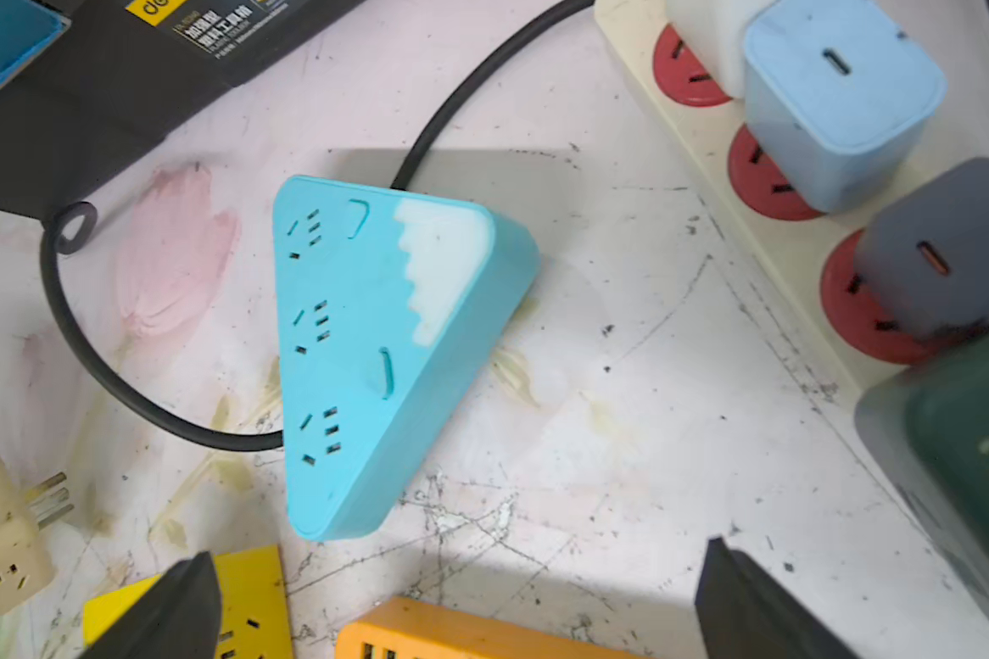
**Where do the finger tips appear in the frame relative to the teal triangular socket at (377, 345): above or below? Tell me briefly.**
The finger tips appear below the teal triangular socket at (377, 345) in the frame.

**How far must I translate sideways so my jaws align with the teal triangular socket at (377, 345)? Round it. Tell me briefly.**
Roughly 1in left for the teal triangular socket at (377, 345).

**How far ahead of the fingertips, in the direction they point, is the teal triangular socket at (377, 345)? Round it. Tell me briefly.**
5in from the fingertips.

